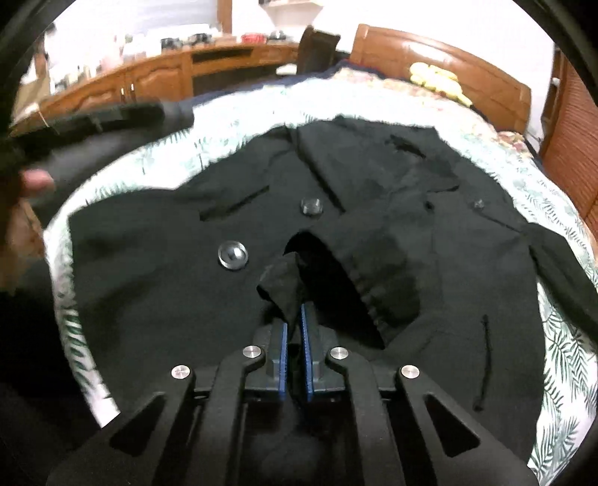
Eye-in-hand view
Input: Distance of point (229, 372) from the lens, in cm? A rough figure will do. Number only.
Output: 7
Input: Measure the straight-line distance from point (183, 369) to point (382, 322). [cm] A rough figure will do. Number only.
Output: 10
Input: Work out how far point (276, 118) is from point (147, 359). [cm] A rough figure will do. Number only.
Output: 49
